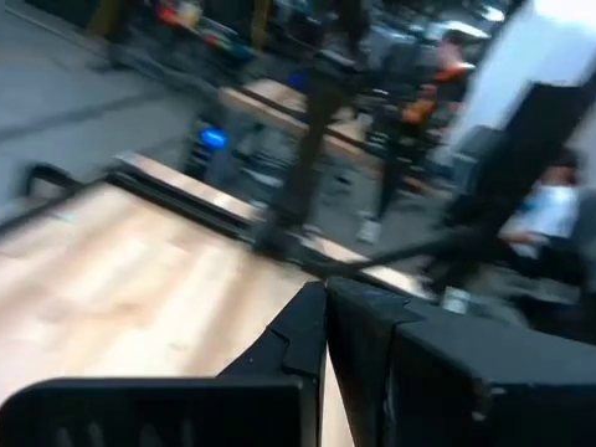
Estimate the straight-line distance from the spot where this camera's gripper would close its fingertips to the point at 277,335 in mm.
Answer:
41

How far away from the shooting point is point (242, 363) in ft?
0.20

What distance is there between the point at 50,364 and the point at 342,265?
576 millimetres

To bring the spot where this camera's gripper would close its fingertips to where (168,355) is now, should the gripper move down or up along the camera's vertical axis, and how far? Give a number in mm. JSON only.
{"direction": "down", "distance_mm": 152}

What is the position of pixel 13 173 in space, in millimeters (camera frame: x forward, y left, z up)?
(2092, 1526, 269)

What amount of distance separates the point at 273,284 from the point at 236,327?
159mm

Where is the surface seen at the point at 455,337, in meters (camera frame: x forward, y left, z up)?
(0.060, -0.023, -0.017)

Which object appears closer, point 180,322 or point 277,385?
point 277,385

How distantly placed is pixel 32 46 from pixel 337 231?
3.58 m

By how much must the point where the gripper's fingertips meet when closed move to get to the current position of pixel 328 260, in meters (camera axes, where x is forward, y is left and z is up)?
(0.774, -0.059, -0.060)

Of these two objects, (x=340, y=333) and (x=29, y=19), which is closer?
(x=340, y=333)

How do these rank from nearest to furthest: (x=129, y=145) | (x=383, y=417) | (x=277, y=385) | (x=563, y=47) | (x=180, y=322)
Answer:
(x=277, y=385) < (x=383, y=417) < (x=180, y=322) < (x=129, y=145) < (x=563, y=47)

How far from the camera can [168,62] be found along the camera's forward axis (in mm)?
4374

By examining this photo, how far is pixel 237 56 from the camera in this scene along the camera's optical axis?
4219 mm

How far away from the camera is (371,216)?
11.568 ft

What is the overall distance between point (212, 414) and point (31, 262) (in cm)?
62.6

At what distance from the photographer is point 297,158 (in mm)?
703

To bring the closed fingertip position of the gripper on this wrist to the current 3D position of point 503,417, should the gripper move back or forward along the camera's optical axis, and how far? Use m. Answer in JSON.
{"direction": "back", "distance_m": 0.074}

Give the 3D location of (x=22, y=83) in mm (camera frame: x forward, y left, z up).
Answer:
(3132, 2202, 1118)

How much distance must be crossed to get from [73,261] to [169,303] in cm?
15.4

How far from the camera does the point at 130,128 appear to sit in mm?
3307

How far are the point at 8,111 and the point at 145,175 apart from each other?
251.7cm

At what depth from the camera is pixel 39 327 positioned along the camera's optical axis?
466 millimetres

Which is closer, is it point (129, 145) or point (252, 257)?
point (252, 257)

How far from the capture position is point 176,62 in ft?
14.30

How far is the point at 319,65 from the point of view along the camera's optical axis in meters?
0.59

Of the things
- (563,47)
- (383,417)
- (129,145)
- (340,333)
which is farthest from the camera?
(563,47)
